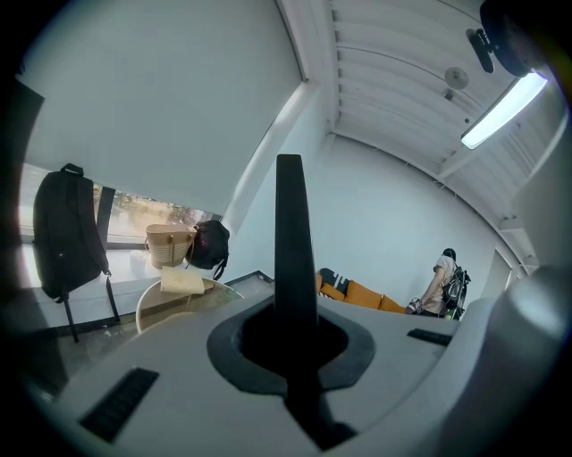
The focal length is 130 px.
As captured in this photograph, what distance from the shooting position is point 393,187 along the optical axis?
1.830 metres

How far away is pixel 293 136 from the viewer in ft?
4.219

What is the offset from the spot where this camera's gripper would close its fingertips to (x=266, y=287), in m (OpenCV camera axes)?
(-0.297, 0.879, 1.851)

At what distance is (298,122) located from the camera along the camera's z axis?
1231 mm

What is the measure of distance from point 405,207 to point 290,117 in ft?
6.963

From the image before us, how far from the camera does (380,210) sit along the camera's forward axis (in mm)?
1871

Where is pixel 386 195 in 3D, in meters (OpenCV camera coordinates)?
(1.619, -0.504, 1.858)

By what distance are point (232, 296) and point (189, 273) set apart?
0.307 m

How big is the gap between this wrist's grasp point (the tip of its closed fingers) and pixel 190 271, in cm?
87.7

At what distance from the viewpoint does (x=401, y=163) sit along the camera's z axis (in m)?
1.799

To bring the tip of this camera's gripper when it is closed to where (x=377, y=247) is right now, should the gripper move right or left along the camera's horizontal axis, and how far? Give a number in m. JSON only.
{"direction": "right", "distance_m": 1.399}

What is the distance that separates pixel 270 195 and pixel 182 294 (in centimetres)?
117.8

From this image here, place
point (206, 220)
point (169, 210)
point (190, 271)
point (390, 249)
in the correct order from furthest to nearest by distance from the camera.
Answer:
point (390, 249) → point (206, 220) → point (169, 210) → point (190, 271)

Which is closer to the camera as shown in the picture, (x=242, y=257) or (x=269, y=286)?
(x=242, y=257)

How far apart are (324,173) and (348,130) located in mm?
958

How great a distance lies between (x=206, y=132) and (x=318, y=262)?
81.64 inches

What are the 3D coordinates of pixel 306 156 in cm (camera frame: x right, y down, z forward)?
(29.4, -101.7, 180.8)

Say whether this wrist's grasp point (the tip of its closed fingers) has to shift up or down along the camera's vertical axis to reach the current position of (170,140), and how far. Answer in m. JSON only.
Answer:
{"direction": "up", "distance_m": 0.562}

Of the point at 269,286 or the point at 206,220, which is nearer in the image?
the point at 206,220

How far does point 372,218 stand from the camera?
1898 mm

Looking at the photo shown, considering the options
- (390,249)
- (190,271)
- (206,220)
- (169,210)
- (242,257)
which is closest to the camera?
(190,271)

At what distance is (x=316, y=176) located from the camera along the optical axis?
86.08 inches

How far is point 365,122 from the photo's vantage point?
1.709 meters

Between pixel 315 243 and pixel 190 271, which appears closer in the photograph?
pixel 190 271

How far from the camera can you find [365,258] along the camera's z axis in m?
1.871

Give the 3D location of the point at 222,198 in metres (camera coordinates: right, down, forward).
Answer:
(-0.581, -0.266, 1.179)

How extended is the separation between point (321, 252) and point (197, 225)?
1.708 m
